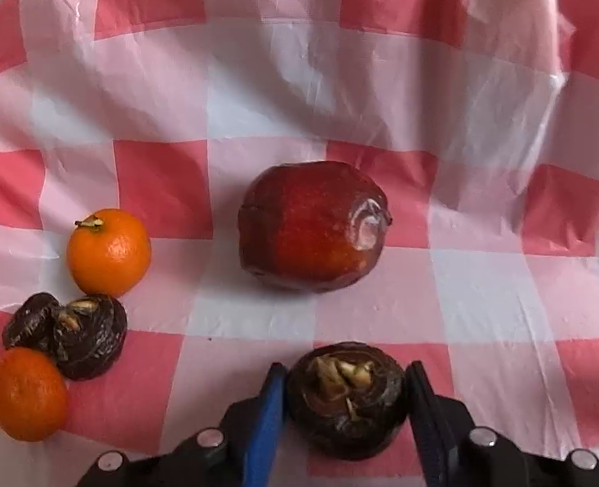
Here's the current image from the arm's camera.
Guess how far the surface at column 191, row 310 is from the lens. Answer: 15.5 centimetres
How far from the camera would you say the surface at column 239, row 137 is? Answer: 15.7 centimetres
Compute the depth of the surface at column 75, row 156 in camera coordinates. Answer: 16.1 centimetres
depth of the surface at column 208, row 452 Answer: 6.9 centimetres
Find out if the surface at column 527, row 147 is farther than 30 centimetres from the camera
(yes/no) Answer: no
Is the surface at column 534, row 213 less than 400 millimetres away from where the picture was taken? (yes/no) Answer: yes
